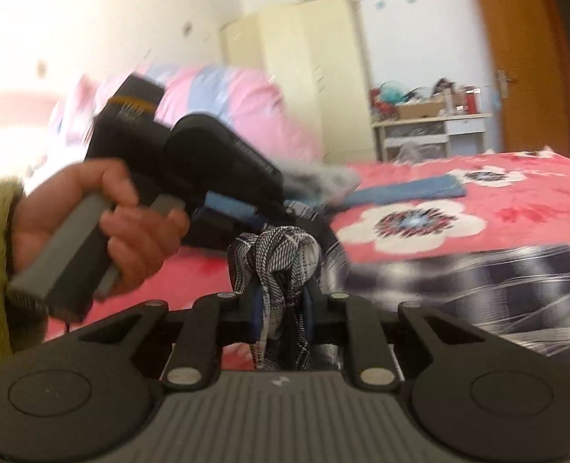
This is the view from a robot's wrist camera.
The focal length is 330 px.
**What's the straight distance from the surface at (294, 88) over to the point at (495, 285) in inches? No need to be exact.**
87 inches

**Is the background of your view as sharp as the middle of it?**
No, the background is blurrier than the fabric held in the middle.

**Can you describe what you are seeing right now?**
A hand holding a black gripper-like device is at the left, with bunched dark patterned fabric in the middle above a red floral covering, and a pale cabinet, a small table and a brown door in the blurred background.

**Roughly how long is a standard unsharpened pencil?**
About 19 centimetres

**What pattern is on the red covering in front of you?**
It has large flower shapes in white and other colours on the red background.

